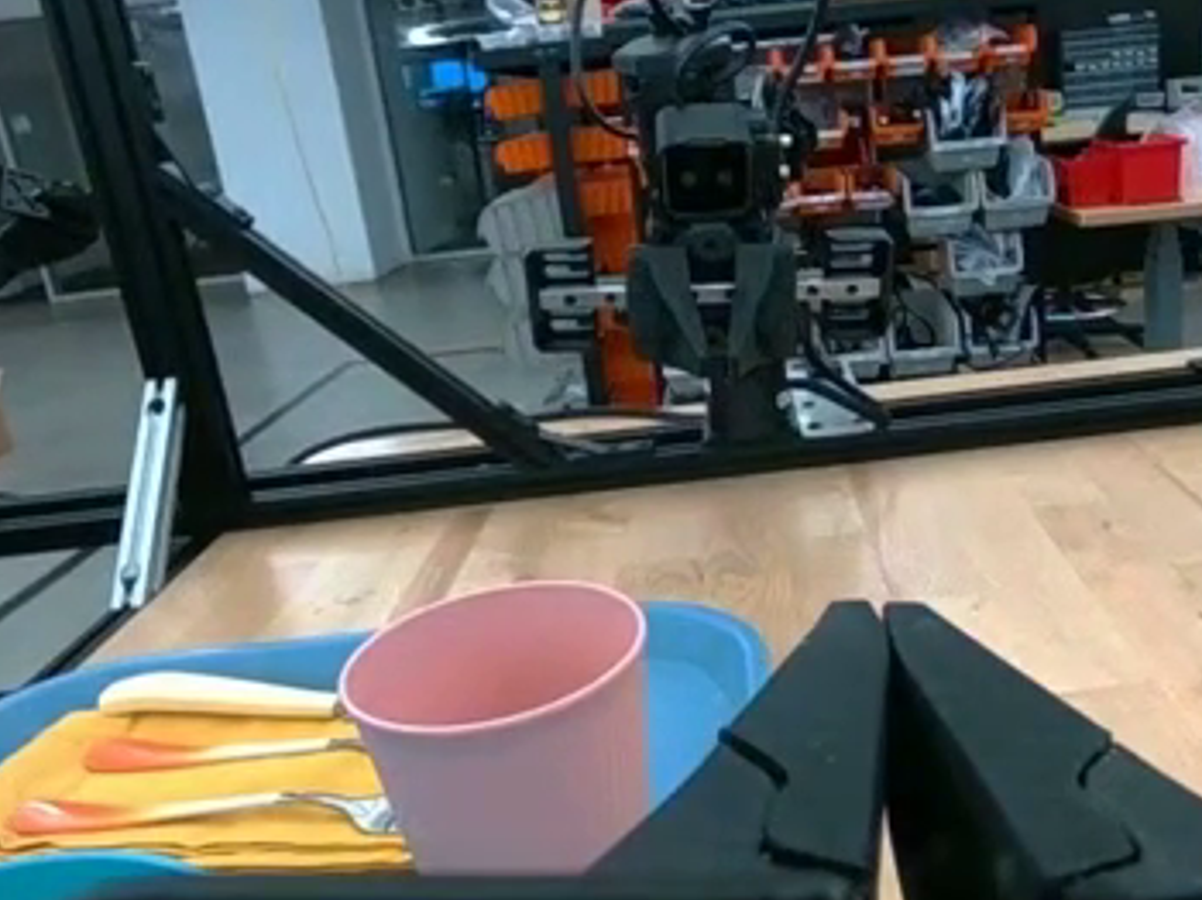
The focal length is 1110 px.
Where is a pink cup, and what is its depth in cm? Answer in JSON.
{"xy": [496, 685], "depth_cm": 31.8}
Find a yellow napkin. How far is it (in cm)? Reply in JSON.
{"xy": [290, 839], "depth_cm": 37.3}
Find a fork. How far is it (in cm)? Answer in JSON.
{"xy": [46, 815], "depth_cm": 38.7}
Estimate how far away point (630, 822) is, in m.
0.289
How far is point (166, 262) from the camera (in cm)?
64.7
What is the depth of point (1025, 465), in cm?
66.2
